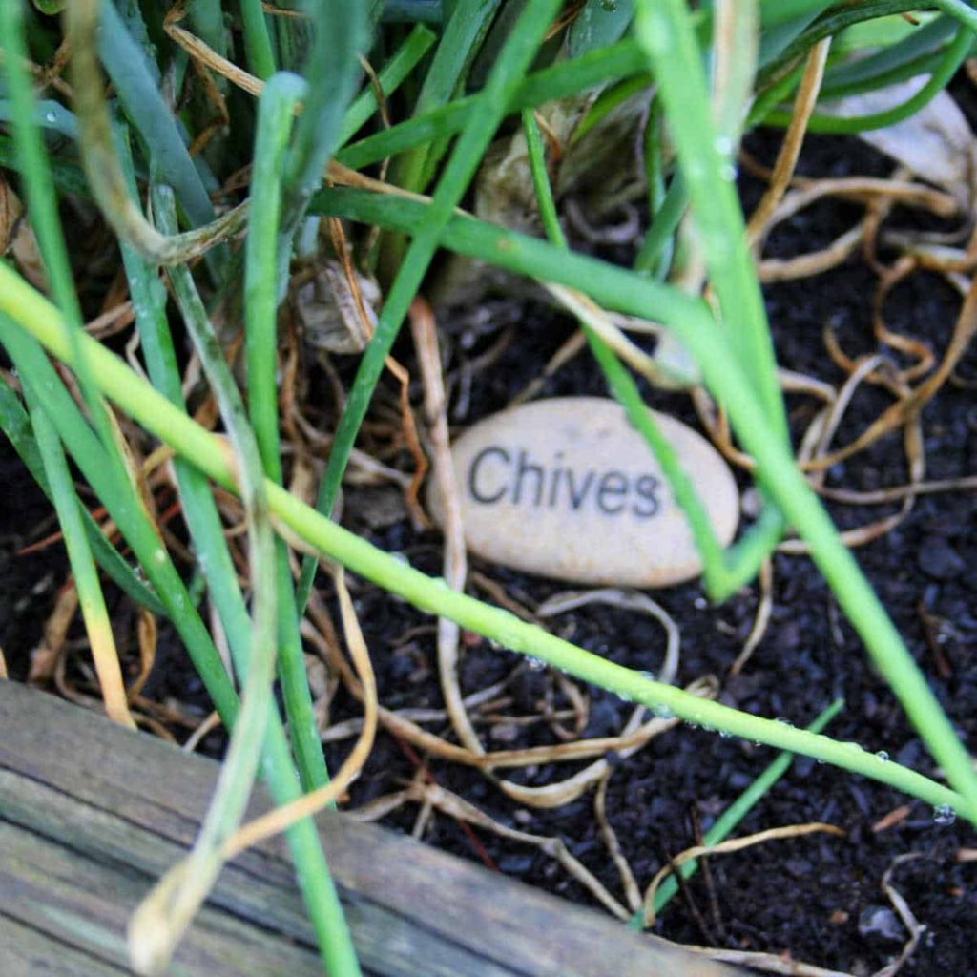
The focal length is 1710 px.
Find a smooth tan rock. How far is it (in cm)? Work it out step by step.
Position in the image: (583, 493)
Edge pixels: (431, 482), (736, 517)
Size in pixels = √((736 − 431)² + (517 − 482)²) = 307 px
Real size ≈ 6.3 cm
Distance = focal length × real size / size in pixels = 1710 × 6.3 / 307 = 35.1 cm
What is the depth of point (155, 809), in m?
0.246
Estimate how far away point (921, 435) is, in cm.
36.6
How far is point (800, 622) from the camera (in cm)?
34.6
